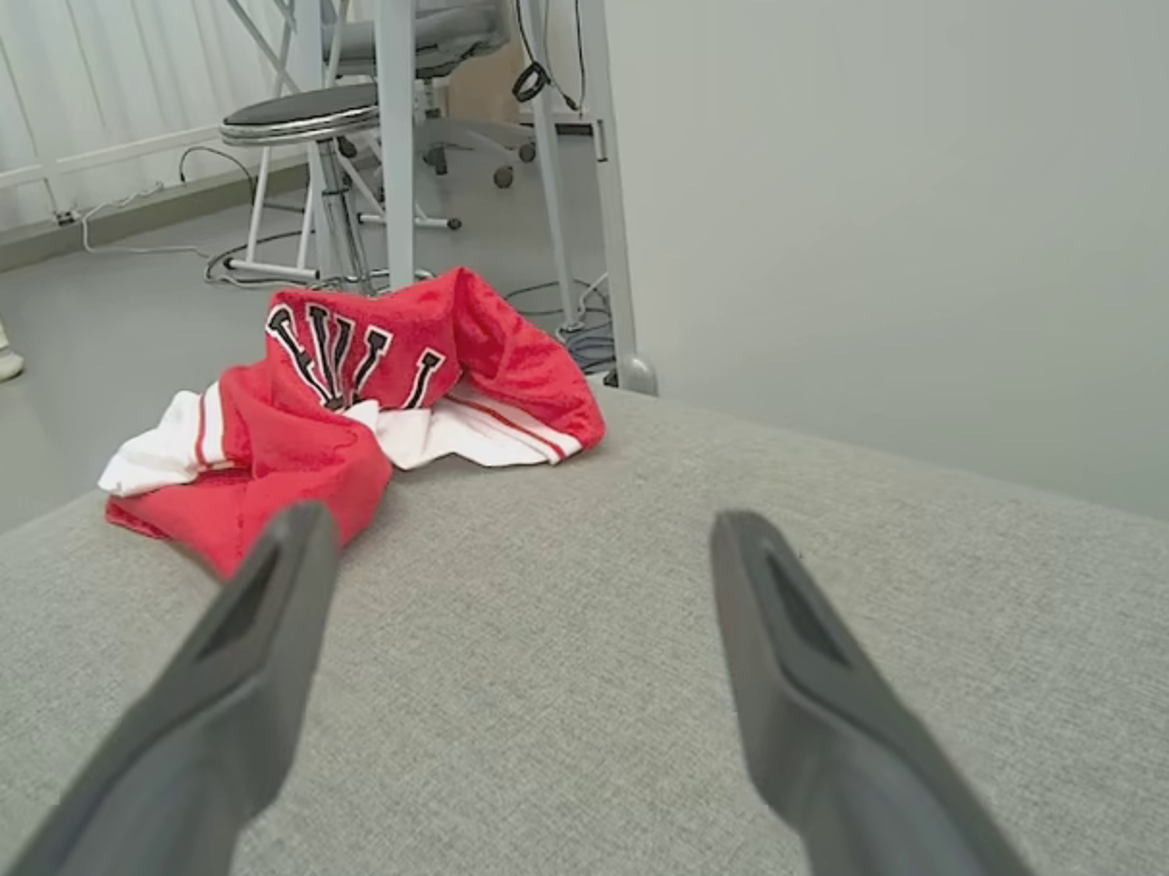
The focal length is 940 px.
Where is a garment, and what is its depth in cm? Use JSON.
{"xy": [409, 376], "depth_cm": 49.4}
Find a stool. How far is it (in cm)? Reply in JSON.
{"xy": [314, 116], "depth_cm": 142.3}
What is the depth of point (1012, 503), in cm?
38.1
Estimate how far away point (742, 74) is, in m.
0.675
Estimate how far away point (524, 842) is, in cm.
25.8
